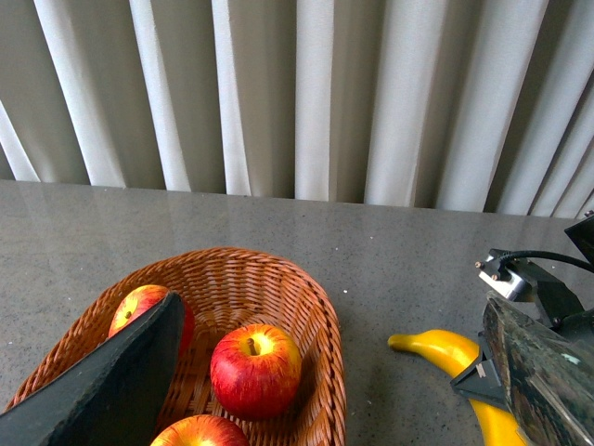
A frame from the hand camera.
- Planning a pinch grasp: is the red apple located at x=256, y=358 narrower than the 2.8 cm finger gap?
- no
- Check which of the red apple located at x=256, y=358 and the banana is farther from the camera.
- the banana
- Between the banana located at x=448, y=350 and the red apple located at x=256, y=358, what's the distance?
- 20.0 cm
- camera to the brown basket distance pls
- 43.0 cm
